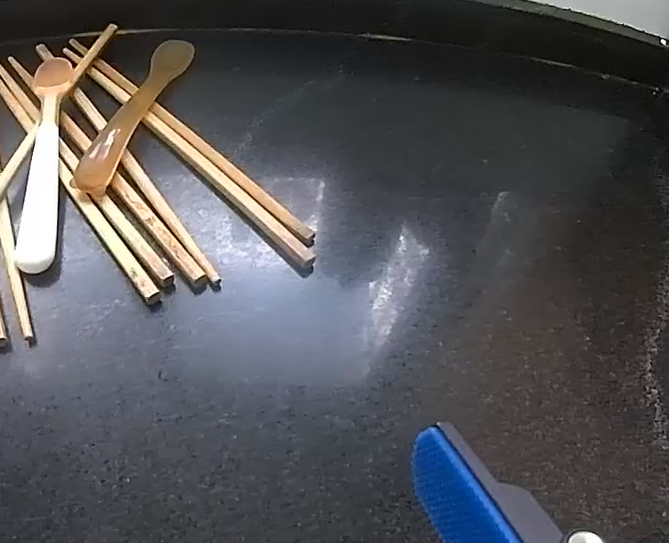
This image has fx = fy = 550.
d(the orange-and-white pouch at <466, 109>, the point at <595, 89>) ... not in view
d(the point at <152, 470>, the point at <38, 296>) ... 10cm
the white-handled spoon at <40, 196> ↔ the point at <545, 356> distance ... 25cm
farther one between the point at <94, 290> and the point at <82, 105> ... the point at <82, 105>
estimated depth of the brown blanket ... not visible
